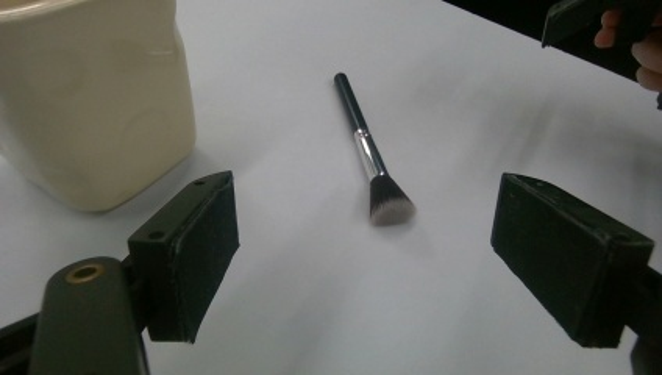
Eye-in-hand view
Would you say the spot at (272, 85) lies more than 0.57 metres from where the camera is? No
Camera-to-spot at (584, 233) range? 0.068 metres
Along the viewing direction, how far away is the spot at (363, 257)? 0.196 metres
